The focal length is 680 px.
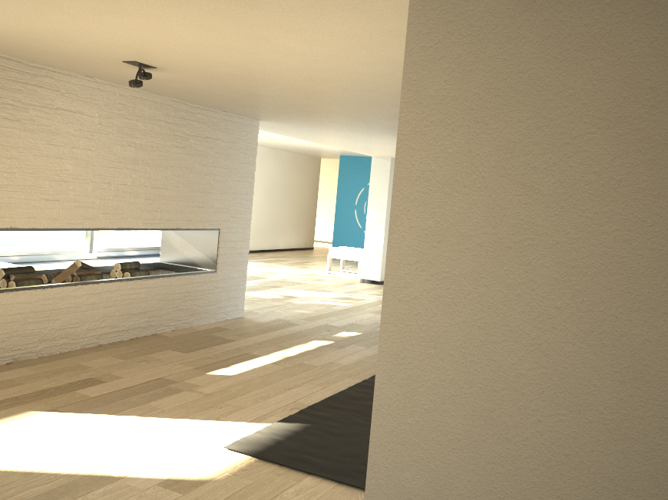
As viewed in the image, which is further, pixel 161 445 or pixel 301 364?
pixel 301 364

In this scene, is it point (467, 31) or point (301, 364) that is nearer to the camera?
point (467, 31)

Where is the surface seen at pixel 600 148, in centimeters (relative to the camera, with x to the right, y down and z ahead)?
(74, -28, 189)

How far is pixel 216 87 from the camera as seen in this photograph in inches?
186

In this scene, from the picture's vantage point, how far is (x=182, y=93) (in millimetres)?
5188

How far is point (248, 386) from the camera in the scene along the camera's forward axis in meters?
4.40

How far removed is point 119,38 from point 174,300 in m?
2.90

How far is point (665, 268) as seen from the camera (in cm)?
183

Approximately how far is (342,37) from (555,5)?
1209 millimetres

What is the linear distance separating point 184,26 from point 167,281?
10.1 feet

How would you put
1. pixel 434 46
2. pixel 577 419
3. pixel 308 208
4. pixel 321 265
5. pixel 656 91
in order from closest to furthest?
pixel 656 91 < pixel 577 419 < pixel 434 46 < pixel 321 265 < pixel 308 208

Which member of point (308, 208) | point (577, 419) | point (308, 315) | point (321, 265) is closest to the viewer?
point (577, 419)

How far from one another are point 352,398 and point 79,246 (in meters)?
7.14

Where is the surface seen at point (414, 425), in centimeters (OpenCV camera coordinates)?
(25, 55, 216)

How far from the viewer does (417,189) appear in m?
2.14

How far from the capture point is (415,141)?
84.1 inches

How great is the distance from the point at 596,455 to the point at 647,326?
15.3 inches

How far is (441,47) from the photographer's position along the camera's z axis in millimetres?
2088

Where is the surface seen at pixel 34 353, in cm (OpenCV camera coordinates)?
(-202, 69, 458)

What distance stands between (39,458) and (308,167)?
13007 millimetres

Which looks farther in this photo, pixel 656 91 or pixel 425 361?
pixel 425 361

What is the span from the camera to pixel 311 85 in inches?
169

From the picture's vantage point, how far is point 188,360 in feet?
16.1
